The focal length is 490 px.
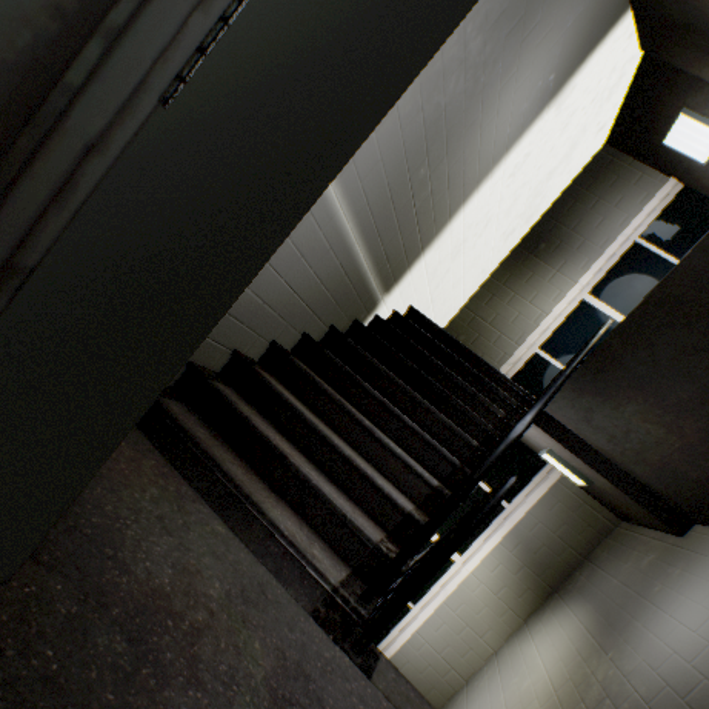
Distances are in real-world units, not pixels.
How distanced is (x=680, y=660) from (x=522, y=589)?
297cm

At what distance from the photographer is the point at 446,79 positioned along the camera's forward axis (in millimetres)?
2872

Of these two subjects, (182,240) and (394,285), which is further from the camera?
(394,285)

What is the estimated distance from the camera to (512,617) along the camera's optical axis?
18.6 ft

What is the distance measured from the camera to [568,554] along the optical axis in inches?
225

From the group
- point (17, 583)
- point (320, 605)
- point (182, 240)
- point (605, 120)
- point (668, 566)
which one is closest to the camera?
point (182, 240)

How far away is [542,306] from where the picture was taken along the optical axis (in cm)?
648

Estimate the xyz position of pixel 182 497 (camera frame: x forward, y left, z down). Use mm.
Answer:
(1929, 721, 597)

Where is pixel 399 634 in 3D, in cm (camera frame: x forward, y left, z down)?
(590, -54, 352)

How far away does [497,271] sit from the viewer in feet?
22.0

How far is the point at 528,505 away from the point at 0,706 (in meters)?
5.94

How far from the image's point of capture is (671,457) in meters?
3.83

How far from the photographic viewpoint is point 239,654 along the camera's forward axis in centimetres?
132

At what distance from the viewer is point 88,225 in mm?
695

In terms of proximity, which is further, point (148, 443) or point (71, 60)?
point (148, 443)

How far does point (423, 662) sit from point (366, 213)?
533cm

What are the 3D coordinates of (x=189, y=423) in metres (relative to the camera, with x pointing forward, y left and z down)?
(2.24, 0.79, 0.33)

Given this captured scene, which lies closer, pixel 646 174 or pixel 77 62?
pixel 77 62

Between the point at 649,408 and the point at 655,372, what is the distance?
1.05ft

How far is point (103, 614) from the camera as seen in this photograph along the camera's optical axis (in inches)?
42.4

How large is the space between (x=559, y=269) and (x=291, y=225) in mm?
6181

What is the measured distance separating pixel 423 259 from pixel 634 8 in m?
2.41

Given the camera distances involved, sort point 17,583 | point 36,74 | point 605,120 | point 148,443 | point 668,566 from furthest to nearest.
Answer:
point 605,120 > point 668,566 > point 148,443 > point 17,583 > point 36,74
